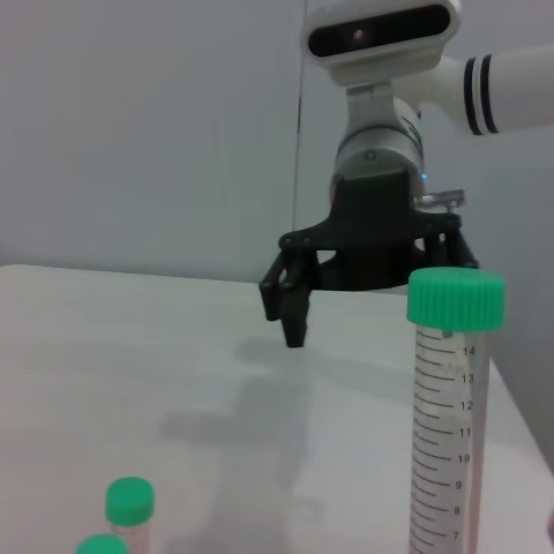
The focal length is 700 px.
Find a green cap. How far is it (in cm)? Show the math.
Position in the image: (129, 495)
Endpoints: (106, 501), (154, 501)
Size in pixels = 154 − 106 = 48 px
Actual size ≈ 2.0 cm
Depth = focal length × actual size / size in pixels = 700 × 2.0 / 48 = 29.2 cm
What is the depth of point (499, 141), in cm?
81.9
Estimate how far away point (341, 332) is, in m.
0.784
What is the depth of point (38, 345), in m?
0.704
